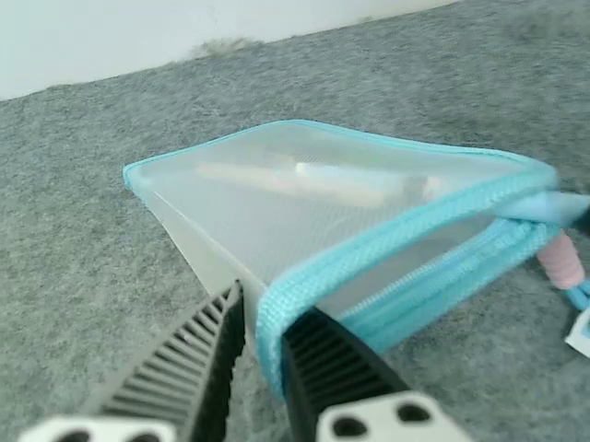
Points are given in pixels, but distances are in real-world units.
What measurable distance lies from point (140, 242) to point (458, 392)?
18.1cm

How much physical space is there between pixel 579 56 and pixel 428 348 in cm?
26.4

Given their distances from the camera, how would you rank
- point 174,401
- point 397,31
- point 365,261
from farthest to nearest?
1. point 397,31
2. point 365,261
3. point 174,401

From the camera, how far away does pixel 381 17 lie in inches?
16.37

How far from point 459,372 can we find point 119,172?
23.9 centimetres

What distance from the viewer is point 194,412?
3.05 inches

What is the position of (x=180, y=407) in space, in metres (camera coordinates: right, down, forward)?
(-0.021, 0.035, 0.079)

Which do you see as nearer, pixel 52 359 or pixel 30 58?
pixel 52 359

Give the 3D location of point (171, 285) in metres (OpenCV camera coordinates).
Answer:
(-0.065, 0.033, 0.220)

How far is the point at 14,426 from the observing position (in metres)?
0.183

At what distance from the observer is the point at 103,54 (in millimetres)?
369

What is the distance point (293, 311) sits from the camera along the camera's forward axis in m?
0.103

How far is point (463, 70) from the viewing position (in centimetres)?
32.1

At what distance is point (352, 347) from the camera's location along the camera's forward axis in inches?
3.68

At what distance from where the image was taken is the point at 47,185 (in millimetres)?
283

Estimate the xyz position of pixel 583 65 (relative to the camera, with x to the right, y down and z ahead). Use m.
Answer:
(0.207, -0.113, 0.296)

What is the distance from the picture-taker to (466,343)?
0.180 m

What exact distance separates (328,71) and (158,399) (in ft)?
1.037

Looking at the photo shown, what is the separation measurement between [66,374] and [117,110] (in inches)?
8.50

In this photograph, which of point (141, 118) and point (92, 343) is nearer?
point (92, 343)

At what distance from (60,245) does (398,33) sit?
323mm

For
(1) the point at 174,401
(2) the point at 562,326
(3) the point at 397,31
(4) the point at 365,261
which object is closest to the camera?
(1) the point at 174,401

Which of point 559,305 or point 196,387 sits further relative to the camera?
point 559,305
